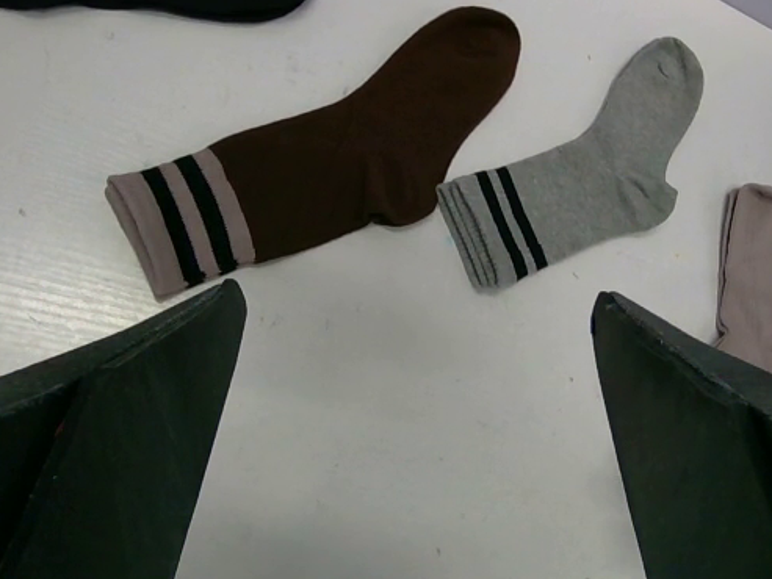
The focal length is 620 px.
### Determine the physical width of the dark striped cuff at <180, 216>. Give it in centimetres. Return JSON.
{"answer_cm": 5.9}

### Measure the grey sock at <522, 216> to the dark striped cuff at <180, 216>, straight line. Give it in centimetres. Return JSON.
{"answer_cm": 22.5}

### What's the distance from my viewpoint to the dark striped cuff at <180, 216>, in centimetres? Return JSON.
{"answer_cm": 33.8}

